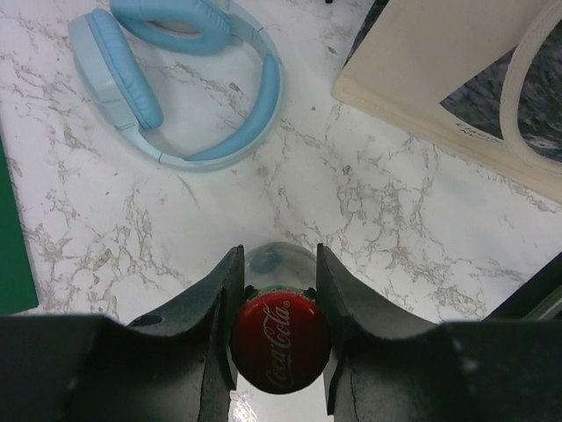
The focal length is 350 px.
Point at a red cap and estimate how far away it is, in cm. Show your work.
Pixel: (279, 338)
Endpoints: (272, 291), (287, 392)
Size in the image = √((287 - 272)² + (392 - 291)²) = 102 px
Actual size ≈ 2.8 cm
Distance from the camera = focal length · actual size / size in the image = 350 · 2.8 / 102 = 9.6 cm
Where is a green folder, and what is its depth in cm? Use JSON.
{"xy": [18, 296], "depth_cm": 33.8}
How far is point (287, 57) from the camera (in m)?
0.411
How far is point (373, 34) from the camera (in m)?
0.310
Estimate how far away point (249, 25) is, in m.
0.358
